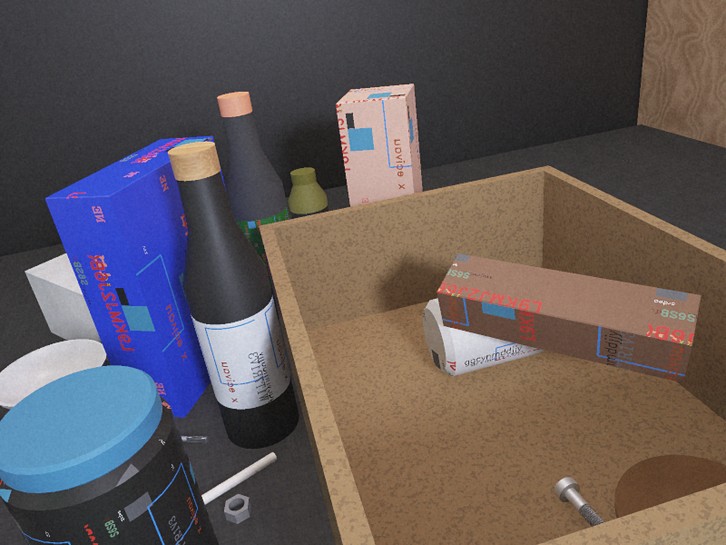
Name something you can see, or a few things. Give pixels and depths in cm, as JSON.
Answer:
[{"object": "box", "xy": [572, 314], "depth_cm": 39.0}, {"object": "bowl", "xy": [47, 368], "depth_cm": 57.5}, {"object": "jar", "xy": [100, 464], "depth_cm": 25.8}, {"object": "bolt", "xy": [573, 495], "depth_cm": 36.2}]

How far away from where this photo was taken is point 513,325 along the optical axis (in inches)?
16.54

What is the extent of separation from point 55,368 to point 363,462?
0.34 m

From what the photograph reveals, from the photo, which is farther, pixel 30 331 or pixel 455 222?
pixel 30 331

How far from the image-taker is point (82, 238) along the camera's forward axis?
0.43 m

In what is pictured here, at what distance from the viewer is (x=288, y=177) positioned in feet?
3.23

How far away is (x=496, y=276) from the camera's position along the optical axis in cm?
43.1

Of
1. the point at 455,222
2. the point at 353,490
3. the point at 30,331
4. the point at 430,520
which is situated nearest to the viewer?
the point at 353,490

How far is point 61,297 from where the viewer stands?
1.949 ft

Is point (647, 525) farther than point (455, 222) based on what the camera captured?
No

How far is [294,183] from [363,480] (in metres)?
0.40

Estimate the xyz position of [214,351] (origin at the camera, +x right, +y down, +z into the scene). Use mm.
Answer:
(-106, 56, 415)

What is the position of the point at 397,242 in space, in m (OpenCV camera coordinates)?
(0.035, -0.029, 0.576)

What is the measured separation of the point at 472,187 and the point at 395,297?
0.14 meters

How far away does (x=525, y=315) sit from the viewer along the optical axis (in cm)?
40.6

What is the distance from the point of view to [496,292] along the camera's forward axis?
419 millimetres

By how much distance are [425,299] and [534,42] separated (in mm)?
618

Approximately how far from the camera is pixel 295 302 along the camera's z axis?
407mm
